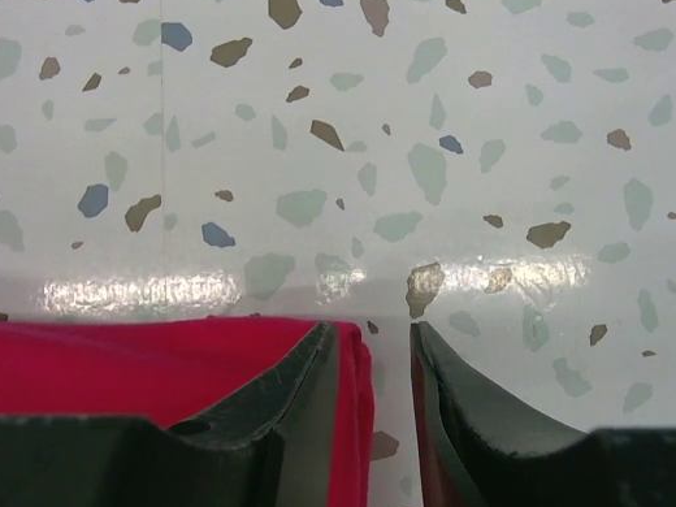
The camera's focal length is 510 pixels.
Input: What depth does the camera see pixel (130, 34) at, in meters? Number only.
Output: 0.238
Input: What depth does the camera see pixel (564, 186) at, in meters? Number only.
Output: 0.216
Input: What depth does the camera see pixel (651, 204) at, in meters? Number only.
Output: 0.212
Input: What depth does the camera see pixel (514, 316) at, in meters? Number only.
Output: 0.213
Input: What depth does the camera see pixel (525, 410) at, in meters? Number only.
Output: 0.082
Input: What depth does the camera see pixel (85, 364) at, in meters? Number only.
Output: 0.202
